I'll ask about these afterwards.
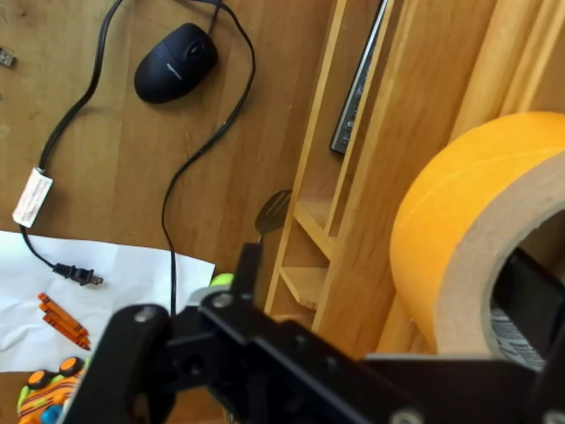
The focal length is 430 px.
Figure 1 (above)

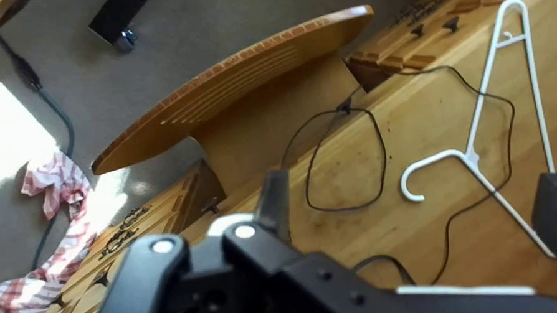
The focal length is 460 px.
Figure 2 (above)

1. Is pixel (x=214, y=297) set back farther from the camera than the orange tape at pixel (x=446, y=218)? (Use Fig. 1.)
No.
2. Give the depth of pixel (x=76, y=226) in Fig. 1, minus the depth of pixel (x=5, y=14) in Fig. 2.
-8.9 cm.
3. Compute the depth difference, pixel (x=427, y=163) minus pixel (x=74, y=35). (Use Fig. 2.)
-63.7 cm.
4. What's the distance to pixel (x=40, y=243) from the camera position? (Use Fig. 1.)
54.3 cm.
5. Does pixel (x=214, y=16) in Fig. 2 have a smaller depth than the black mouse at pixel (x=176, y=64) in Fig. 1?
No.
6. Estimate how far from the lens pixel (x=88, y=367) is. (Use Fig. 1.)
9.1 cm.
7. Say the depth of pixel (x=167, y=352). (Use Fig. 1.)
10.9 cm.
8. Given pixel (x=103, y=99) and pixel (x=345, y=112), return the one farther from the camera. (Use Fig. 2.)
Pixel (x=103, y=99).
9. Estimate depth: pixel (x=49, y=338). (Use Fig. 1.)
60.2 cm.
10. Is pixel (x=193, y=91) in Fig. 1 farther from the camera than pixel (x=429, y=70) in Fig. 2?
No.
